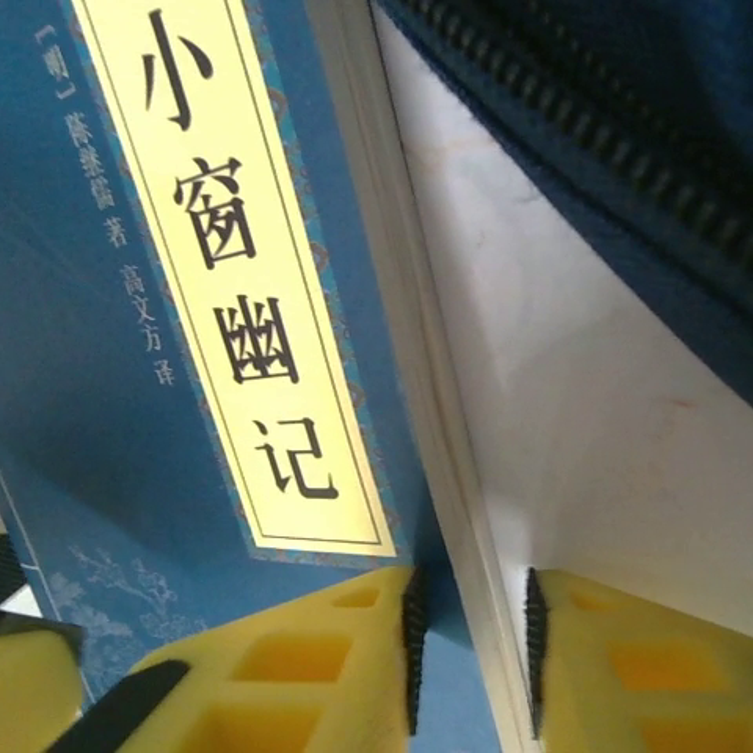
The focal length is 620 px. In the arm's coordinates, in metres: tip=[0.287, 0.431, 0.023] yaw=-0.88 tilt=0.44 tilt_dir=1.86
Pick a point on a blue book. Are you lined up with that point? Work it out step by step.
Blue book: pixel (190, 427)
Going straight down, the gripper lands at: (476, 596)
Gap right in the image ≈ -0.054 m
Gap up in the image ≈ 0.020 m
Image right, in the arm's axes = (cos(yaw), sin(yaw)) = (cos(-0.88), sin(-0.88)) = (0.637, -0.771)
Image up, in the arm's axes = (-sin(yaw), cos(yaw)) = (0.771, 0.637)
Move = gap right · image right + gap up · image up = -0.054 · (0.637, -0.771) + 0.020 · (0.771, 0.637) = (-0.019, 0.054) m
Goal = tip + move = (0.287, 0.431) + (-0.019, 0.054) = (0.268, 0.485) m
Distance to move = √((-0.019)² + 0.054²) = 0.057 m
Lined up (within 0.02 m)? 0.057 ≥ 0.02, so no
